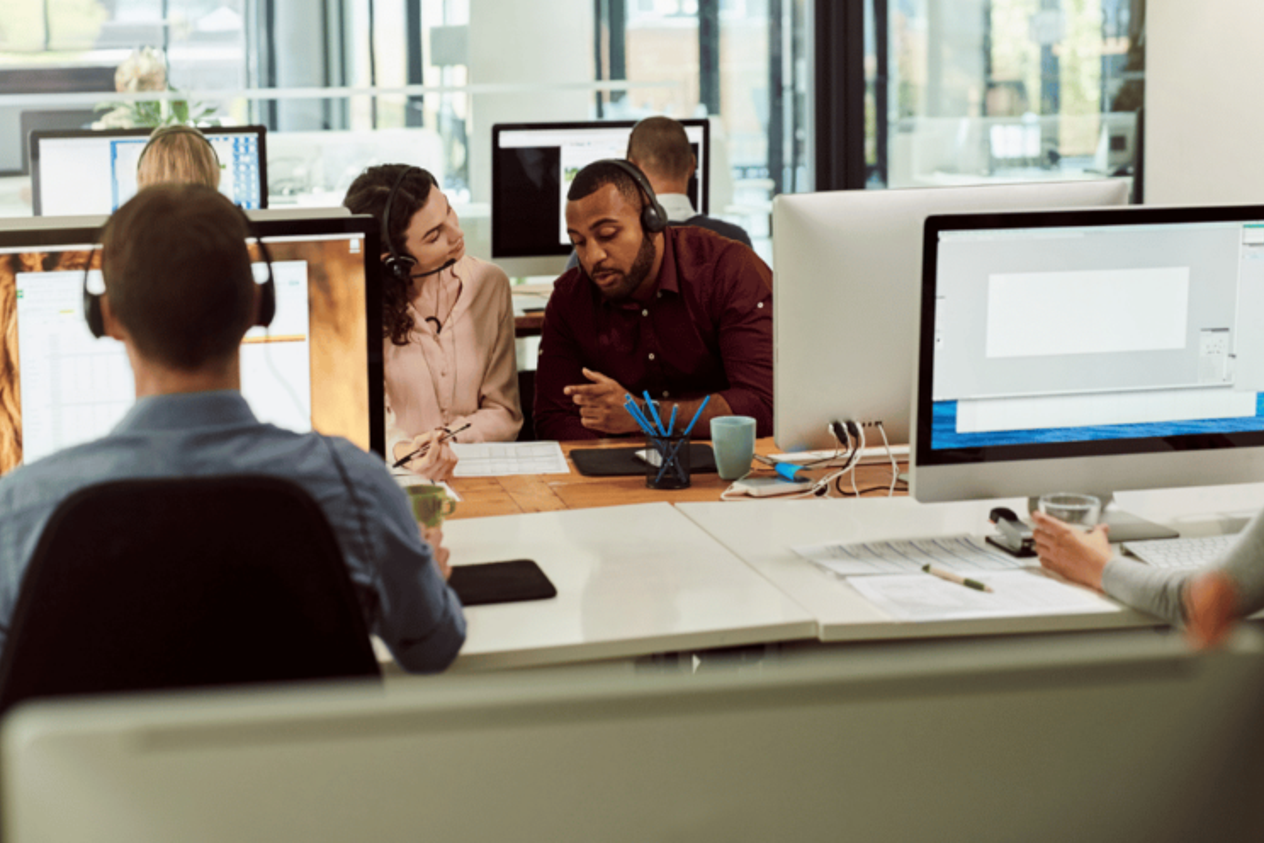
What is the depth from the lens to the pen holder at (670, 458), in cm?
228.7
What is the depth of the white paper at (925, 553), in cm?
189.9
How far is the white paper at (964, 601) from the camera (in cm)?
173.7
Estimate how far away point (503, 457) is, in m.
2.463
